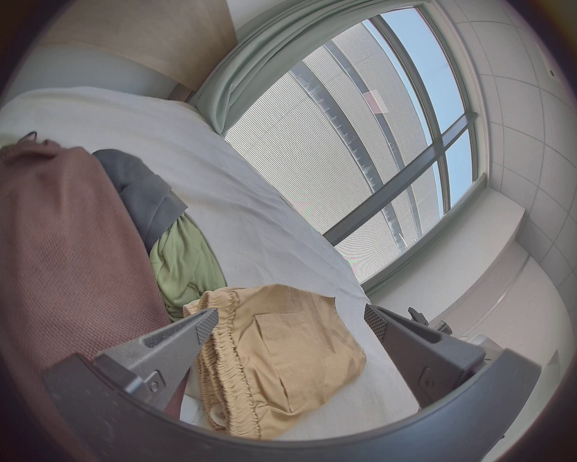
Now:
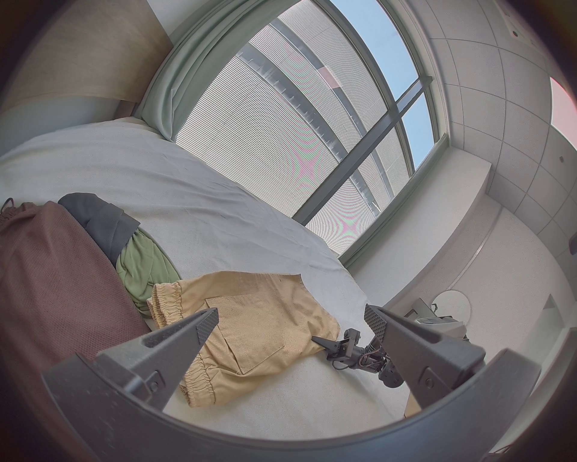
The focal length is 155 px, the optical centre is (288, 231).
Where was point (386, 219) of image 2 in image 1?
[413, 255]
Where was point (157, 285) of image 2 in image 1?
[209, 293]
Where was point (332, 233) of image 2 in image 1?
[355, 262]
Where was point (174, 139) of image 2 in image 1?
[224, 135]
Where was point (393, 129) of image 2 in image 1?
[435, 163]
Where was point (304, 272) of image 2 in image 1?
[336, 296]
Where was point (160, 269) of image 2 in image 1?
[206, 269]
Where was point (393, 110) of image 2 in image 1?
[438, 143]
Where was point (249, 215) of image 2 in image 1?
[289, 225]
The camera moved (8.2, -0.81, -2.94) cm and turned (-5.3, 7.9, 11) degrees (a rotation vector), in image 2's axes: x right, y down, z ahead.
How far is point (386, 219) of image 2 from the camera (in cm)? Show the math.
Same point in image 1: (413, 255)
Lens distortion: too large to triangulate
Depth by eye ≈ 186.7 cm
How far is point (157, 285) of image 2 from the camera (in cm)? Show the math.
Same point in image 1: (209, 293)
Lens distortion: too large to triangulate
Depth by eye ≈ 14.2 cm
